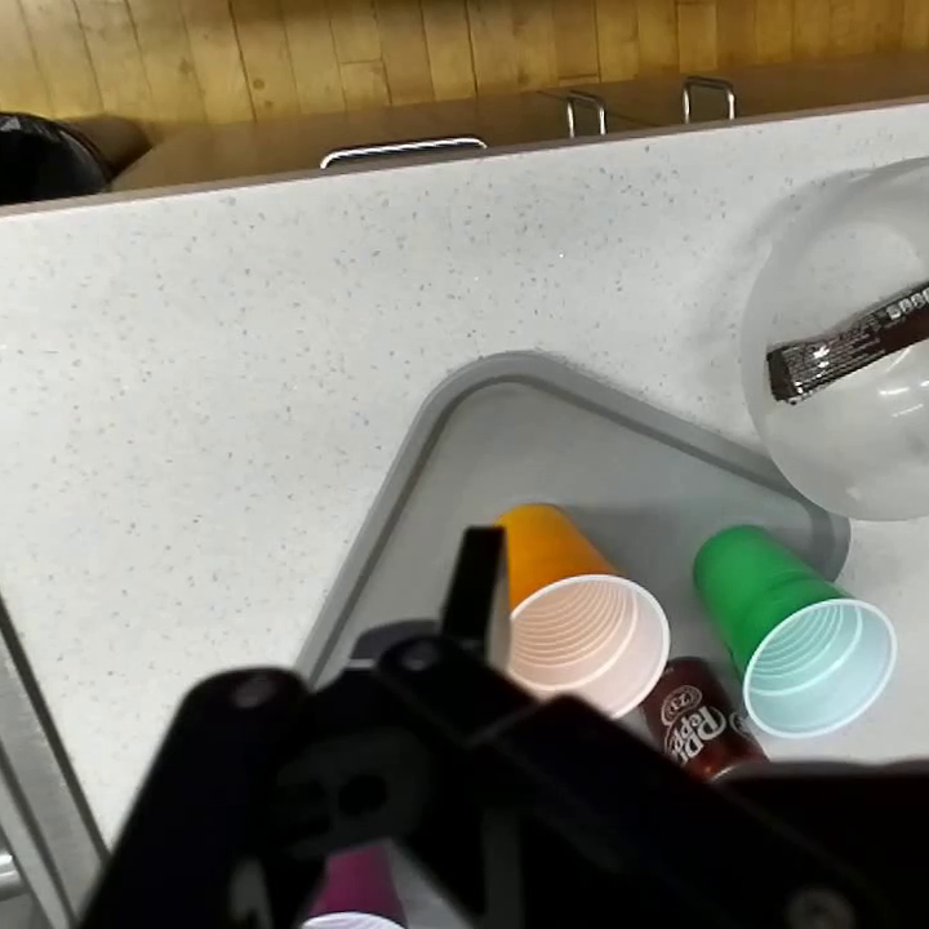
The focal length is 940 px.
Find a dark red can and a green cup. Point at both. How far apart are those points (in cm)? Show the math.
Dark red can: at (699, 733), depth ≈ 57.2 cm
Green cup: at (803, 666), depth ≈ 56.7 cm
Offset in the image plane ≈ 7.4 cm
Depth offset = 57.2 − 56.7 = 0.5 cm
Total distance = √(offset in the image plane² + depth offset²) = √(7.4² + 0.5²) = 7.4 cm
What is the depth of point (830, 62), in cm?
132.1
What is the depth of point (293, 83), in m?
1.215
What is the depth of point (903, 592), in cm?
67.2
